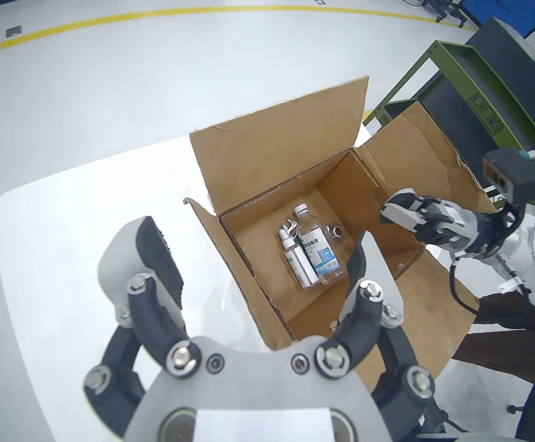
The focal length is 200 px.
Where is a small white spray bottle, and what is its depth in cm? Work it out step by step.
Position in the image: (294, 253)
Opposite edges: (280, 229), (312, 286)
Apparent span = sqrt((312 - 280)^2 + (286 - 229)^2) = 65 px
Physical span: about 13.7 cm
Depth = focal length * physical span / apparent span = 200 * 13.7 / 65 = 42.2 cm
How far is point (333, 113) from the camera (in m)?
0.302
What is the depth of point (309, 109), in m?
0.270
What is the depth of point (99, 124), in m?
1.084
